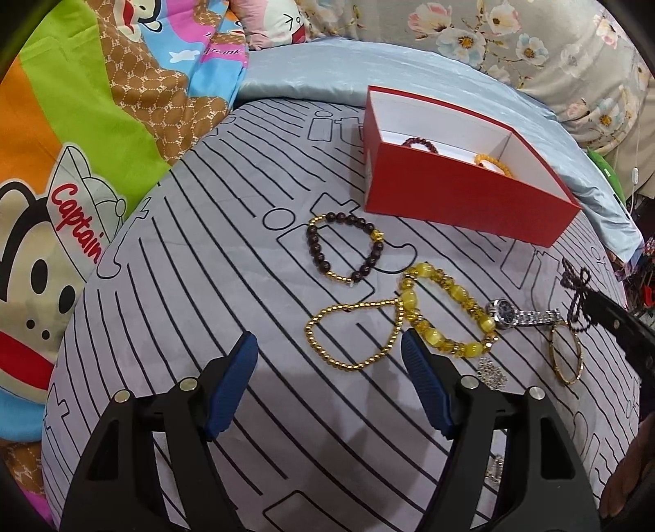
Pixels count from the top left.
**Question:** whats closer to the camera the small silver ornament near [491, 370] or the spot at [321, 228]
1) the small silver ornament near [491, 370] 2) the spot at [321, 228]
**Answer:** 1

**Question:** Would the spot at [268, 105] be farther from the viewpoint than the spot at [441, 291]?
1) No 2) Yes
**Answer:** 2

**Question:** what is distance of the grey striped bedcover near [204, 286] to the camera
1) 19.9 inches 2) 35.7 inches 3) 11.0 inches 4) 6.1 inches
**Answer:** 4

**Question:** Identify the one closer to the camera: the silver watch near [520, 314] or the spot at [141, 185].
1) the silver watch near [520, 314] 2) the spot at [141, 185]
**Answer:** 1

